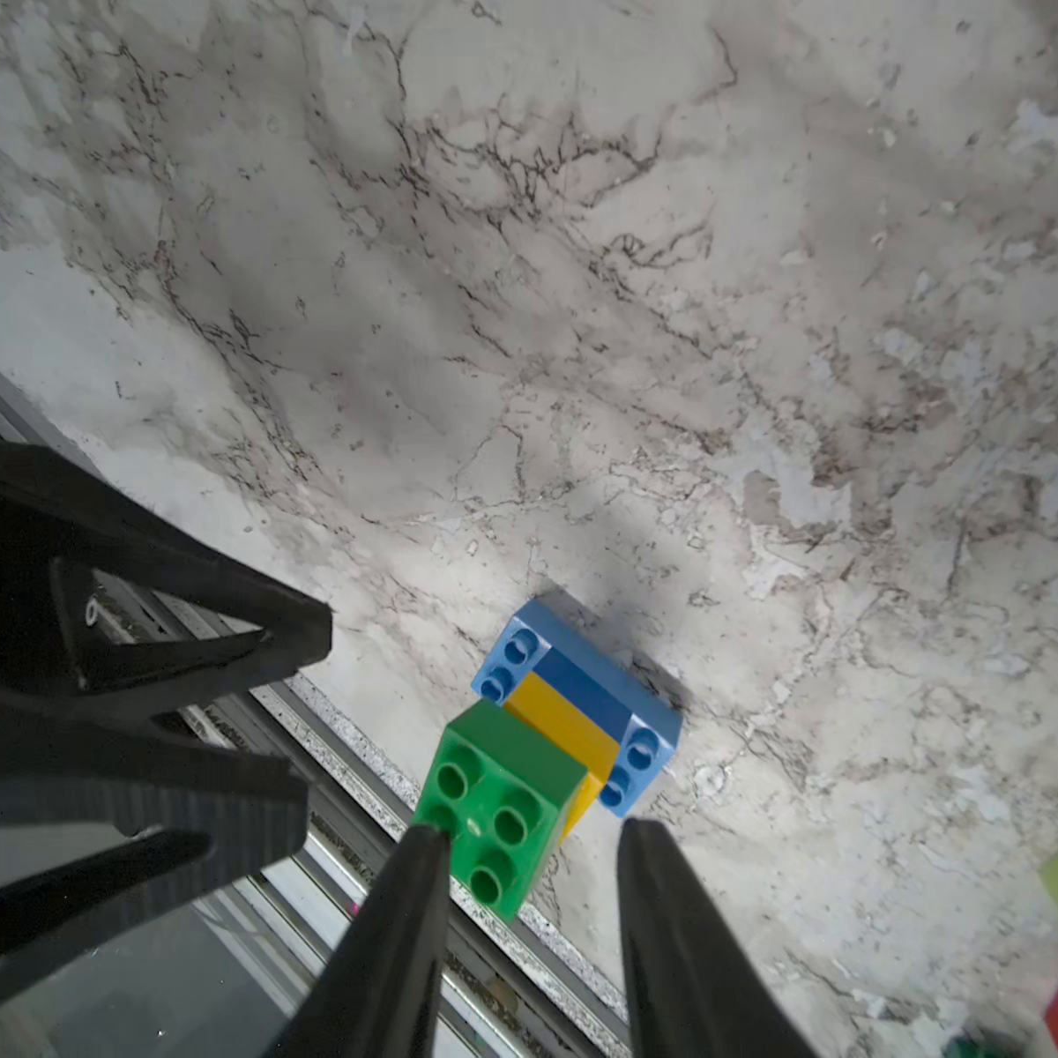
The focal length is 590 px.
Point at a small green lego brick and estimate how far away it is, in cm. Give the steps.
Position in the image: (505, 780)
Edge pixels: (429, 772), (556, 844)
Span in the image = √((556 − 429)² + (844 − 772)²) = 146 px
Real span ≈ 3.0 cm
Depth = focal length × real span ÷ span in the image = 590 × 3.0 ÷ 146 = 12.1 cm
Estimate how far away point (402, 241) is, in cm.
20.9
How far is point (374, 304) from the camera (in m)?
0.22
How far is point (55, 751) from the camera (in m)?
0.09
